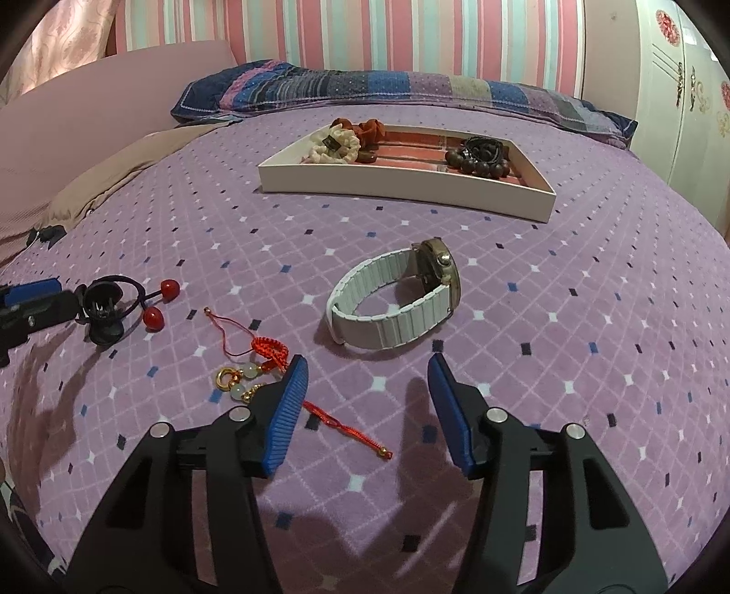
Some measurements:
For the log: distance between the surface at column 146, row 349 and the surface at column 399, row 517?
Answer: 17.7 cm
Tell me: the surface at column 136, row 304 or the surface at column 185, row 238, which is nearer the camera?
Answer: the surface at column 136, row 304
Which one is more distant from the lens: the surface at column 399, row 517 or the surface at column 190, row 405?
Answer: the surface at column 190, row 405
How much depth separates the surface at column 290, row 451 from the surface at column 556, row 175?
Answer: 25.5 cm
Compute the depth of the surface at column 146, row 349 in camera coordinates.
Answer: 14.4 cm
How far off is the surface at column 136, row 304 from the surface at column 290, row 451?
Answer: 15.3 cm
